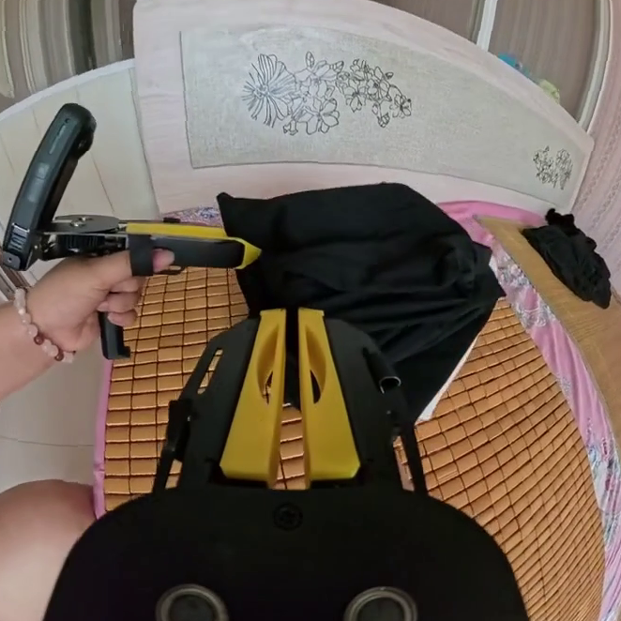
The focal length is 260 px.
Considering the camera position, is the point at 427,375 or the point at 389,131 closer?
the point at 427,375

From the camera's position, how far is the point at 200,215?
0.597 m

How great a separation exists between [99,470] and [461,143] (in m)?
1.065

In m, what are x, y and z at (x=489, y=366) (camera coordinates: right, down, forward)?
(0.326, 0.100, 0.414)

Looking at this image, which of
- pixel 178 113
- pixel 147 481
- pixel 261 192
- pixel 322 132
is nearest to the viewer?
pixel 147 481

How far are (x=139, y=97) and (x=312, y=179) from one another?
45.0cm

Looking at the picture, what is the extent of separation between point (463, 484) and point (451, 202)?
811 millimetres

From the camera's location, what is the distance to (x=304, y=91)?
44.6 centimetres

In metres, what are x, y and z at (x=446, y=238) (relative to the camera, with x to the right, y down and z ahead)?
(0.166, -0.087, 0.293)

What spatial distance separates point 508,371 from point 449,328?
0.288 m

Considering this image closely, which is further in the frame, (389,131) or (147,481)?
(389,131)

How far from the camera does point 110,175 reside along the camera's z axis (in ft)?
1.674

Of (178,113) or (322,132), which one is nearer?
(178,113)

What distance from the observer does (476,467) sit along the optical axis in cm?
30.1

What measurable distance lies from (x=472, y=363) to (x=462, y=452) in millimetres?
161

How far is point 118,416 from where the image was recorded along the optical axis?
0.286 meters

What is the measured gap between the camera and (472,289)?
0.276 m

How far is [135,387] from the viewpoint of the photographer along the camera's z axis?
318mm

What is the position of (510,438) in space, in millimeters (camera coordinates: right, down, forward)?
(331, 206, 331)

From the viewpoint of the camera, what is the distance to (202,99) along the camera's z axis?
0.409 metres

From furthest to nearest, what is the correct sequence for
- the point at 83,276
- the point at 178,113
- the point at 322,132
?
the point at 322,132, the point at 178,113, the point at 83,276

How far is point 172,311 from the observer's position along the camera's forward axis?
0.413m
